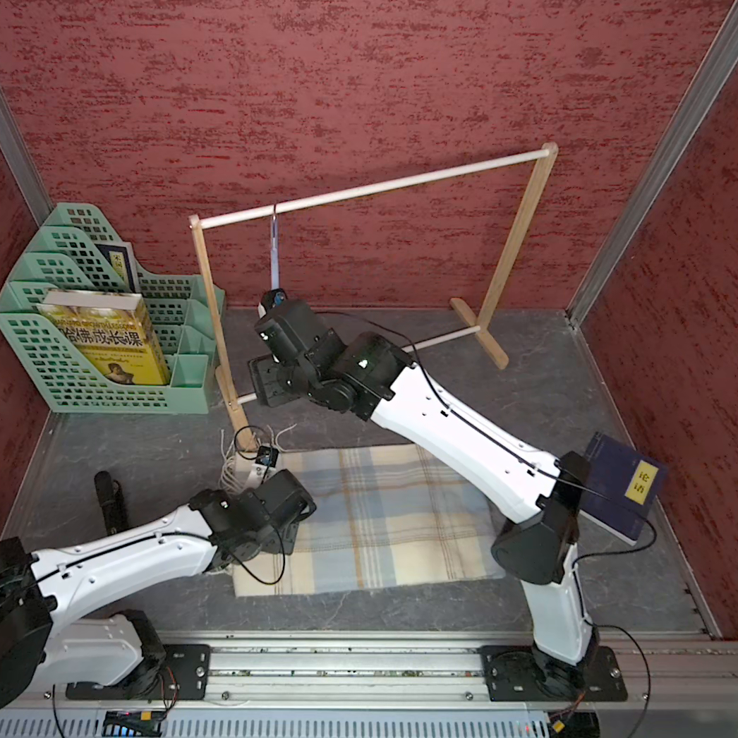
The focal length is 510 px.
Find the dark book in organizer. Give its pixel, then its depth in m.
(120, 256), 1.104 m
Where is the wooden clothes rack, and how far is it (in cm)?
(485, 331), 117.9 cm
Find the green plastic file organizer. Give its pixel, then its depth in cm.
(90, 330), 89.6 cm
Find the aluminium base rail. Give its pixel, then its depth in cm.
(249, 675), 76.9 cm
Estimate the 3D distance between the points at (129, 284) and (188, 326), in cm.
18.4
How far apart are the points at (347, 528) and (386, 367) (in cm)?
45.9
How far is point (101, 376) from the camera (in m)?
0.963
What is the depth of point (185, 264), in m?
1.164
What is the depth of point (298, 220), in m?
1.077
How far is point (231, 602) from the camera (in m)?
0.817
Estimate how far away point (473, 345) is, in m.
1.173
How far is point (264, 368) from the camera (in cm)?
66.7
